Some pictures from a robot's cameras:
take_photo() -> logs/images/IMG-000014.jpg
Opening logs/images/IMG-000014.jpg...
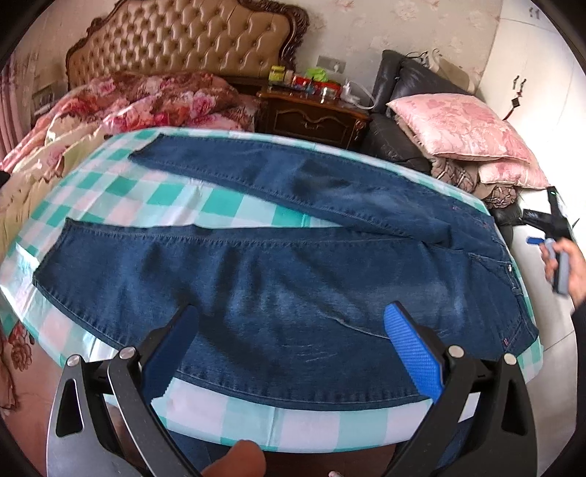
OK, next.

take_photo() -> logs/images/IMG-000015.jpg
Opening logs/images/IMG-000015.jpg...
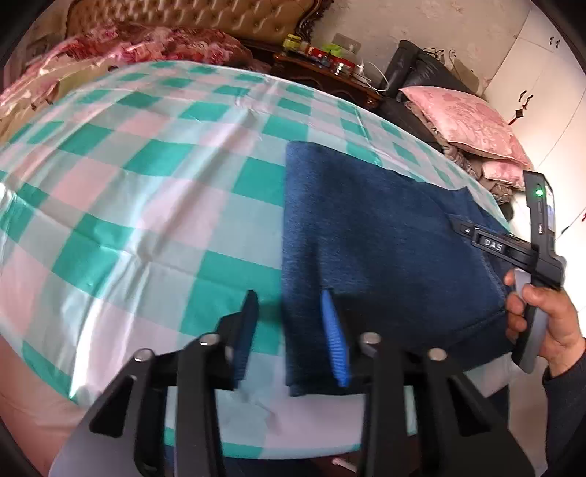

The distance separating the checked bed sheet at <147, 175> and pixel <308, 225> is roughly 140 millimeters.
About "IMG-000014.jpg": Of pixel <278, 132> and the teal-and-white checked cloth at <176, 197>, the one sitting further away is pixel <278, 132>.
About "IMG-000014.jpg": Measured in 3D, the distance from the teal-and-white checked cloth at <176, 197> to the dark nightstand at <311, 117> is 873 millimeters.
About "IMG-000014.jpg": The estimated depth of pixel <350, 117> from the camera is 966 millimeters.
